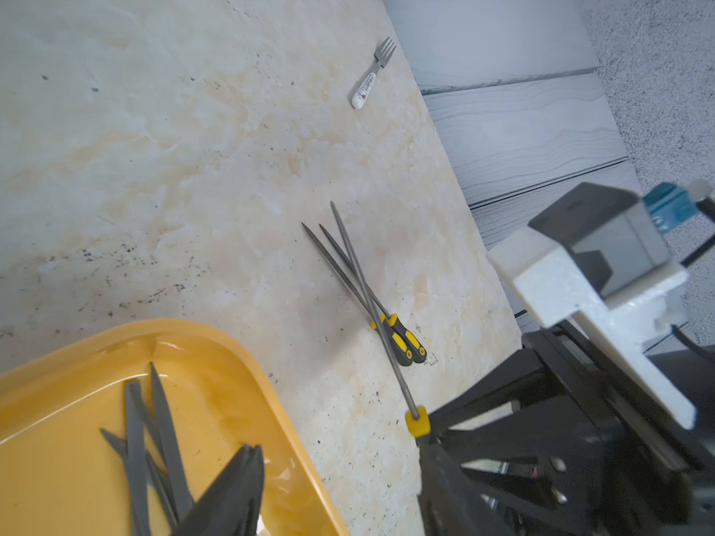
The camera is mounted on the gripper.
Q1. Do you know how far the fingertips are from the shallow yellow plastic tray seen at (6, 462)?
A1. Around 145 millimeters to the shallow yellow plastic tray seen at (6, 462).

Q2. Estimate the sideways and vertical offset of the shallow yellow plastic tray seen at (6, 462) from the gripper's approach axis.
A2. To center the shallow yellow plastic tray seen at (6, 462) on the tool axis, the gripper moves 139 millimeters left and 36 millimeters down.

